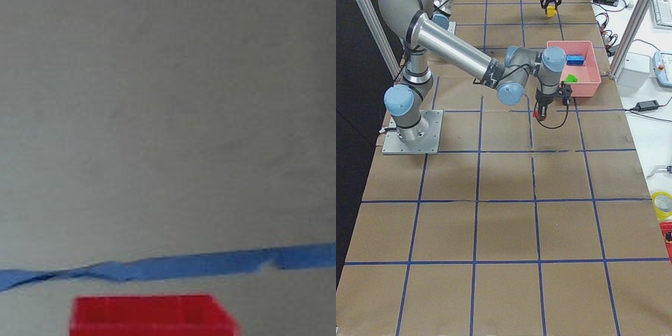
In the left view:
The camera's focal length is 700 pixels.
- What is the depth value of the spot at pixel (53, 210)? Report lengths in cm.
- 28.8 cm.
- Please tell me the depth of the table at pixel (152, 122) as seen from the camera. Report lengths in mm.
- 280 mm.
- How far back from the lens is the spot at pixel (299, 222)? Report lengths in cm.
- 28.9 cm.
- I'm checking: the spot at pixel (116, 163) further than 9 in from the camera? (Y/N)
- Y.
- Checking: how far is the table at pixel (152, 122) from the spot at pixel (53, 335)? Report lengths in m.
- 0.102 m.
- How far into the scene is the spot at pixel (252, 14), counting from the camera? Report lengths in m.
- 0.270 m.
